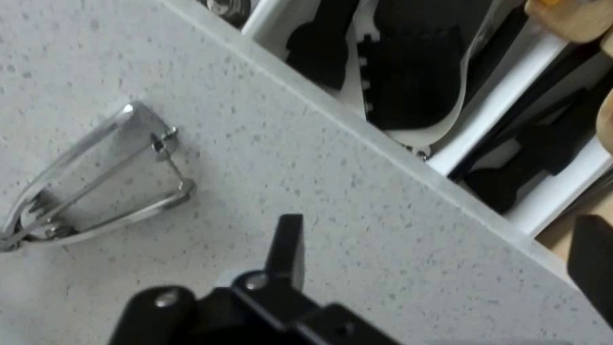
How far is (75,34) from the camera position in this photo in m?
0.264

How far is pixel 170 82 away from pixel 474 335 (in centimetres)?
24.6

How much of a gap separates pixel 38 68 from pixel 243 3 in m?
0.150

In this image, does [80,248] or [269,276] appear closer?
[269,276]

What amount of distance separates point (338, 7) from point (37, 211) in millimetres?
245

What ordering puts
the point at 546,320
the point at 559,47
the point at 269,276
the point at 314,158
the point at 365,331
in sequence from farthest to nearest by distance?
the point at 559,47 > the point at 546,320 > the point at 314,158 > the point at 269,276 > the point at 365,331

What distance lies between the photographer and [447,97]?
0.381m

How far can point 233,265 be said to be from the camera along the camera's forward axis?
1.033 feet

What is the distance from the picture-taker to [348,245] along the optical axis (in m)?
0.301

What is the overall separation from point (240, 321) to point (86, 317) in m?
0.274

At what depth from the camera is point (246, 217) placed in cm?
29.9

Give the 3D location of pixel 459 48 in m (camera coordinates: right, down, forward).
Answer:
(0.114, -0.092, 0.365)

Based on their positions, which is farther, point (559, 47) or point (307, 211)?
point (559, 47)

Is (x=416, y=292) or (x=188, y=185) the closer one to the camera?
(x=188, y=185)

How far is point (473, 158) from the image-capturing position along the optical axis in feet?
1.301

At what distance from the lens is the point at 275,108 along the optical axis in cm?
27.0

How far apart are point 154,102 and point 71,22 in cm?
5.5

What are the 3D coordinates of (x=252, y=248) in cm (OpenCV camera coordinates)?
(-3.3, 4.7, 30.8)

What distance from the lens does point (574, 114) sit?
389 millimetres

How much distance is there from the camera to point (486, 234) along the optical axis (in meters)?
0.289

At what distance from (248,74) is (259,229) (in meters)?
0.094

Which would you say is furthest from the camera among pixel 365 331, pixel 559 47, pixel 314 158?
pixel 559 47

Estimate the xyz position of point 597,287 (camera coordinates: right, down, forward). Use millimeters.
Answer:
(84, 33, 137)
